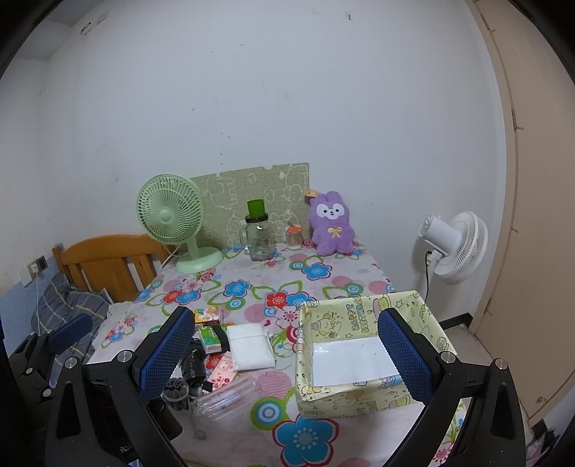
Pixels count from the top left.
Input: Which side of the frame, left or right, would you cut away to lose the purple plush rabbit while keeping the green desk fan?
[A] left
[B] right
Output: [B]
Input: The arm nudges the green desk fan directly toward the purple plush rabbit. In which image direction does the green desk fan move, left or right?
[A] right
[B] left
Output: [A]
